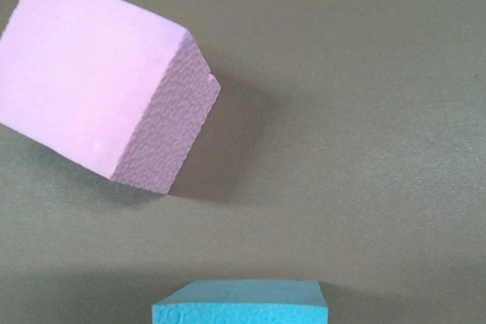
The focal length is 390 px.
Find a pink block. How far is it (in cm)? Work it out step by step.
Location: (90, 74)
Endpoints: (63, 154), (138, 7)
Apparent span = √((138 - 63)² + (154 - 7)²) = 165 px
Real span ≈ 5.8 cm
Depth = focal length · real span / apparent span = 390 · 5.8 / 165 = 13.7 cm
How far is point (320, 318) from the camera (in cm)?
12.6
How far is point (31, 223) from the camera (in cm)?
19.8
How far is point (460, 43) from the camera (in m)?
0.19
